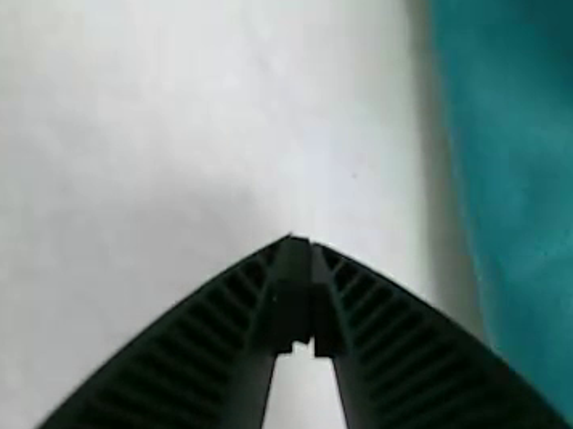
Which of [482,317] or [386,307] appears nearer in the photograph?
[386,307]

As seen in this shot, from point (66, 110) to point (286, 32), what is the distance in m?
0.050

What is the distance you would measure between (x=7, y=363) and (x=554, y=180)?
0.400ft

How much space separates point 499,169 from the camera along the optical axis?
142 mm

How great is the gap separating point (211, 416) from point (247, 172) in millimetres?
72

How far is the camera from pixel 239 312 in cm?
10.9

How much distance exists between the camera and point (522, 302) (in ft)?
0.464

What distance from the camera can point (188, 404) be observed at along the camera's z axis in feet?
0.301

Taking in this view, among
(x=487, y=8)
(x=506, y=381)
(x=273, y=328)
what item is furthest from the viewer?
(x=487, y=8)

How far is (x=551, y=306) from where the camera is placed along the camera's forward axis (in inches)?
5.56

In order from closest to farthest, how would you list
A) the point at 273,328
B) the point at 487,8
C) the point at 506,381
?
the point at 506,381 → the point at 273,328 → the point at 487,8

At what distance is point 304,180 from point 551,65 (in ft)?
0.184

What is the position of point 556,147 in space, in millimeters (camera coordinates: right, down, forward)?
(54, -13, 142)

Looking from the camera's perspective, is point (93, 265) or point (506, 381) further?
point (93, 265)

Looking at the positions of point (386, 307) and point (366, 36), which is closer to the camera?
point (386, 307)

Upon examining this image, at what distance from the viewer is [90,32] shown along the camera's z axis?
0.520 ft

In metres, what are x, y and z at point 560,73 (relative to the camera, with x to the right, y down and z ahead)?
(0.056, -0.028, 0.141)

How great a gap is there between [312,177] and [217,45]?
35 mm

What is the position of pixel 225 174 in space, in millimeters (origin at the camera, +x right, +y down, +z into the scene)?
(-13, -9, 155)

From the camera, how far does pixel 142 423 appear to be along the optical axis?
0.089m

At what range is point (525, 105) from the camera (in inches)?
5.59

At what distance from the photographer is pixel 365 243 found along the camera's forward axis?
0.493ft

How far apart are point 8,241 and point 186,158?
0.141ft
